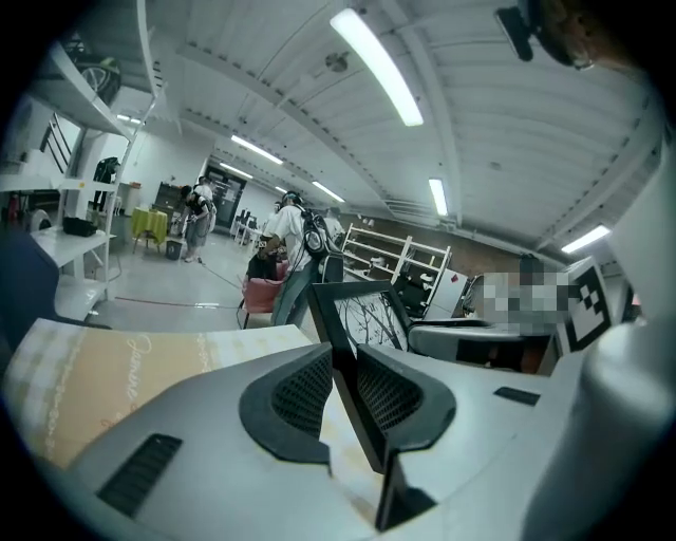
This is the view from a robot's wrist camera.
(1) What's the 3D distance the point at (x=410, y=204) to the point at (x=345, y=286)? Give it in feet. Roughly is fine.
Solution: ~14 ft
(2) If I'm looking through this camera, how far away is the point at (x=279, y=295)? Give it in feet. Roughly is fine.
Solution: ~4 ft
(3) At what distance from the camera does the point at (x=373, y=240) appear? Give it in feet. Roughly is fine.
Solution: ~15 ft
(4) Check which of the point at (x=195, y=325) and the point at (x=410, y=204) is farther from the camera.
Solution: The point at (x=410, y=204)
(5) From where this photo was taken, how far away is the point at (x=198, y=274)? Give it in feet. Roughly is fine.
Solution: ~7 ft
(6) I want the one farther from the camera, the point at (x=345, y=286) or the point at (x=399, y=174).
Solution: The point at (x=399, y=174)
